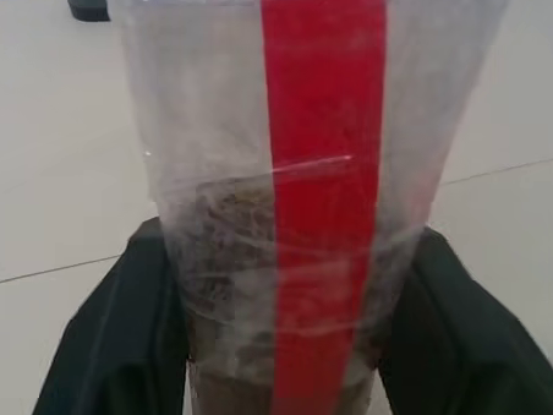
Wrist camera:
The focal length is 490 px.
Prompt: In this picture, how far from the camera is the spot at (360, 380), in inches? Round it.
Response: 3

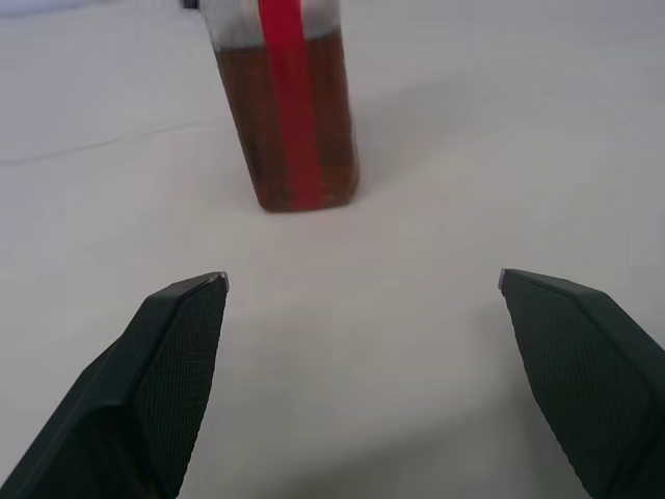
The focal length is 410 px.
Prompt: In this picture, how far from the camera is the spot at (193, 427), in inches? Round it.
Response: 3

